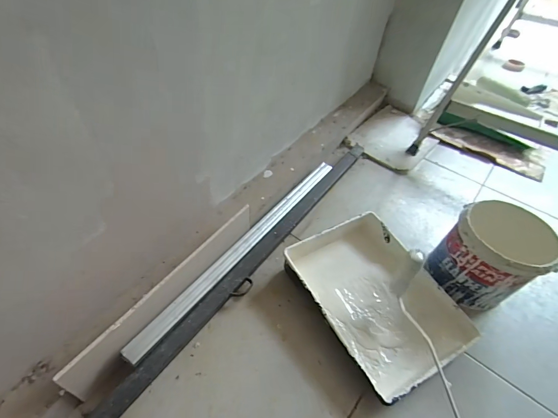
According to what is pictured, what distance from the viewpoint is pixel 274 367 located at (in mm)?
645

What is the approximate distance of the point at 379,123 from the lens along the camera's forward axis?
4.200 feet

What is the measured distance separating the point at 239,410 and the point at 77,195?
47.5 cm

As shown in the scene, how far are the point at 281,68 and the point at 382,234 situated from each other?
484mm

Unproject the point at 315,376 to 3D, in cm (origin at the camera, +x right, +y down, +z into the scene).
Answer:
(6.9, 33.8, 65.4)

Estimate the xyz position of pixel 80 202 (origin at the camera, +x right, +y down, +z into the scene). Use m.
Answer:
(-0.302, -0.010, 0.449)

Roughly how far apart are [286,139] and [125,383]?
2.420 feet

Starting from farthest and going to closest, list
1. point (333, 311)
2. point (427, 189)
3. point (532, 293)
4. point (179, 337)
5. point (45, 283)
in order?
point (427, 189), point (532, 293), point (333, 311), point (179, 337), point (45, 283)

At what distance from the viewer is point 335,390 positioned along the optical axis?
2.099 feet

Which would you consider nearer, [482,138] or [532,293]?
[532,293]

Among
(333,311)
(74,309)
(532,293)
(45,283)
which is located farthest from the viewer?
(532,293)

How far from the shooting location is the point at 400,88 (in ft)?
4.32

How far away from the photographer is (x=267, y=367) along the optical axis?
0.64m

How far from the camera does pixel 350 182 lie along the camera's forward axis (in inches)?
41.54

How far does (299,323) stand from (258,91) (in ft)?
1.76

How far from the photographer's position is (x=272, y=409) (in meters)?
0.59

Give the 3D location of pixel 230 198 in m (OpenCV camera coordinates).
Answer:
(-0.133, -0.029, 0.840)

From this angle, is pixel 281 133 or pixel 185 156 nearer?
pixel 185 156

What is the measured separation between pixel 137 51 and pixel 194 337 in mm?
556

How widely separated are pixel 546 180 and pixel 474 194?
0.928 ft

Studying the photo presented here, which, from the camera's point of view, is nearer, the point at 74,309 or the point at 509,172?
the point at 74,309

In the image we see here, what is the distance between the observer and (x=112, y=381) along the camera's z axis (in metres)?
0.61

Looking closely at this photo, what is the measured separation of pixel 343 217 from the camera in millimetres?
952
